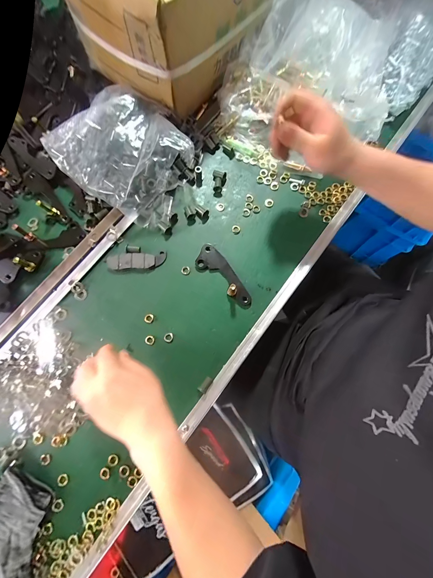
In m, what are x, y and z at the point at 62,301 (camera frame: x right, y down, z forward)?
(-0.228, 0.019, 0.346)

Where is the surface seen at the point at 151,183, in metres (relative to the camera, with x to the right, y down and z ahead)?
(-0.099, -0.160, 0.357)

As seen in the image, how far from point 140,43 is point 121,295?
337 mm

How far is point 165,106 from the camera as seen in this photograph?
37.1 centimetres

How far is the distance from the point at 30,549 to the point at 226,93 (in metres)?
0.68

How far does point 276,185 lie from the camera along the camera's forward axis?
0.38 metres

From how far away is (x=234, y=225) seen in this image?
37.3cm

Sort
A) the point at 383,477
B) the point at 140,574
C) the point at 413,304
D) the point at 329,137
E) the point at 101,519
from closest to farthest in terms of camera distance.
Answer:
the point at 383,477 → the point at 413,304 → the point at 329,137 → the point at 101,519 → the point at 140,574

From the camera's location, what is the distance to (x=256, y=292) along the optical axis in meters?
0.35

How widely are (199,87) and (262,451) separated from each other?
681mm

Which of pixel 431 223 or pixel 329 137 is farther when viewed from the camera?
pixel 431 223

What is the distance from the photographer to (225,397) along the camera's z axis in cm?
41.5

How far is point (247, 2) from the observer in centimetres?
35.0

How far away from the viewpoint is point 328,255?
1.572 ft

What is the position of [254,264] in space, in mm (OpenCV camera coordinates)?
(58, -38, 360)

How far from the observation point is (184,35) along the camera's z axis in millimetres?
390

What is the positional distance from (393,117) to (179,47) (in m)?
0.39

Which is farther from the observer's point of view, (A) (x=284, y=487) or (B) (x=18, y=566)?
(A) (x=284, y=487)

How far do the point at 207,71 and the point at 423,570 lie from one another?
57.1cm

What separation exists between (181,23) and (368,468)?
1.985 feet

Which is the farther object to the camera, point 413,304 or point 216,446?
point 216,446

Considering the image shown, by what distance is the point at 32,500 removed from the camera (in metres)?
0.28

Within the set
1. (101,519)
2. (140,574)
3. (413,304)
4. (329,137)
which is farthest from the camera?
(140,574)
